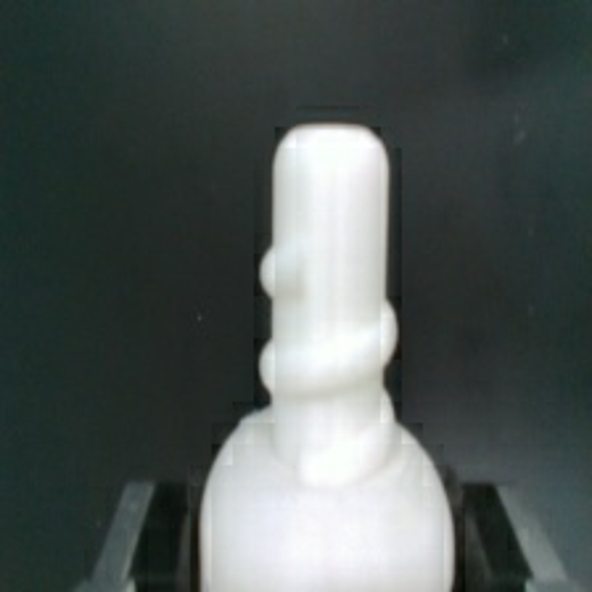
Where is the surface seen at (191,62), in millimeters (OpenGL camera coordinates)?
(-36, 42, -137)

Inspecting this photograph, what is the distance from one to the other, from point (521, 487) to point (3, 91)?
0.191m

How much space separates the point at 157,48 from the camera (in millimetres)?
140

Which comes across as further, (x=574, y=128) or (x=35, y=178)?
(x=35, y=178)

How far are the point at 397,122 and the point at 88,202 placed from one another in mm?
107

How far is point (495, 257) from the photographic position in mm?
120

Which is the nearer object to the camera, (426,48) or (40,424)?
(426,48)

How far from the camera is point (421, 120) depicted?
0.402 feet

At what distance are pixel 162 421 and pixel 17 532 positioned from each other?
0.068m

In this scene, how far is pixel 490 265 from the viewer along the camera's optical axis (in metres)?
0.120

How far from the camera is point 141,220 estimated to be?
0.143 metres

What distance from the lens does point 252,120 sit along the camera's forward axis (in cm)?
13.4

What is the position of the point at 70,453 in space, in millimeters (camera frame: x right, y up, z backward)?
(-84, -33, -153)

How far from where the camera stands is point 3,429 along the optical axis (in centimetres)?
15.9

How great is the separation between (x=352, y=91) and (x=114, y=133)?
3.21 inches

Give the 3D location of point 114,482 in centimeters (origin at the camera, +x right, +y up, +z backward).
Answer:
(-6.6, -3.8, -14.9)

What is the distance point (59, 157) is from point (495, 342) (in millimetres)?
149

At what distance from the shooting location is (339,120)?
0.419 ft

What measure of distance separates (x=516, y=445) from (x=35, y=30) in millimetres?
177

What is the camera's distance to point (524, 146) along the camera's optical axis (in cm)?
11.7

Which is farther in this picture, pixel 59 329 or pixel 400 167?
pixel 59 329
